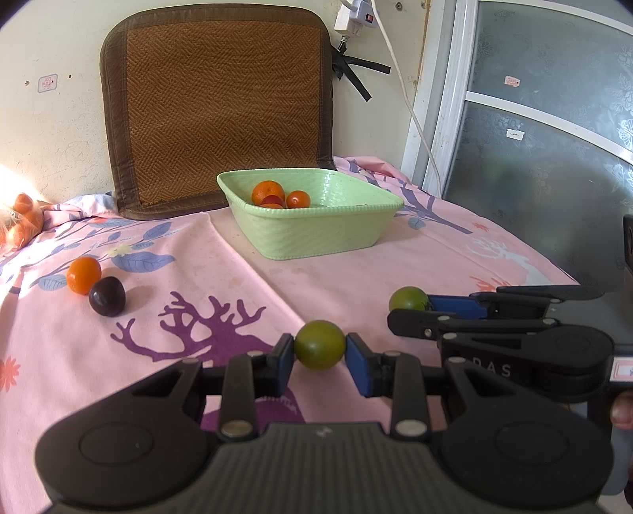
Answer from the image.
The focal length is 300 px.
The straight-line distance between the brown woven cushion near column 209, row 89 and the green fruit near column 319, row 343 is 41.4 cm.
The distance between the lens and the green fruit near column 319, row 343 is 14.3 cm.
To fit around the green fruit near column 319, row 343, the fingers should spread 2.6 cm.
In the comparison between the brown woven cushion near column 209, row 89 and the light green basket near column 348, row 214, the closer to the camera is the light green basket.
